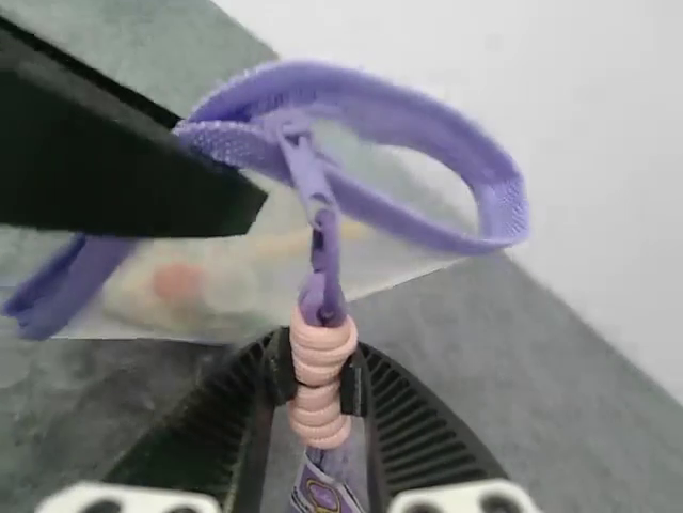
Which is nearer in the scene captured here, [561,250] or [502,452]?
[502,452]

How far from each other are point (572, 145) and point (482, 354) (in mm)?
197

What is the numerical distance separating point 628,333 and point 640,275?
68mm

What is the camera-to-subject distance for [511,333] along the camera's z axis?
41.7 centimetres

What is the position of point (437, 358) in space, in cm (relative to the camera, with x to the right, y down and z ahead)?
(6.5, 7.7, 36.5)

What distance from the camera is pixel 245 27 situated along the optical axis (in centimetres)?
51.5

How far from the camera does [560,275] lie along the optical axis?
1.583ft

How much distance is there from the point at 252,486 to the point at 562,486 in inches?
13.08

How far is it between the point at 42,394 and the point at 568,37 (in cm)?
43.0

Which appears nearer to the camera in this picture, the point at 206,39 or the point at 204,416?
the point at 204,416

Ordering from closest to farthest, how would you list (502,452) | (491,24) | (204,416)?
(204,416), (502,452), (491,24)

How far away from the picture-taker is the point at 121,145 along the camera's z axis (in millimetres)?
117

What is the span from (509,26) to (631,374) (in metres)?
0.333

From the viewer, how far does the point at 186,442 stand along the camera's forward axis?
0.085 metres

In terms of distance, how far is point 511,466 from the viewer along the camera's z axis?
338mm

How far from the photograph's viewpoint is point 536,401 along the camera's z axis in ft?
1.260

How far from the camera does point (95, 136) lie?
113 millimetres

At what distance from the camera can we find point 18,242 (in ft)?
0.914

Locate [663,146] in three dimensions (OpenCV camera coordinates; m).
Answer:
(0.249, -0.088, 0.385)

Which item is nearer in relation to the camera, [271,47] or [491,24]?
[491,24]

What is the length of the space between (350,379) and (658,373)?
0.476 metres

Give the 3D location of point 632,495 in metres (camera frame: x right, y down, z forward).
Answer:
(0.215, 0.182, 0.368)

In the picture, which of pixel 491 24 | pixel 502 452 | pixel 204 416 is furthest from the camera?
pixel 491 24
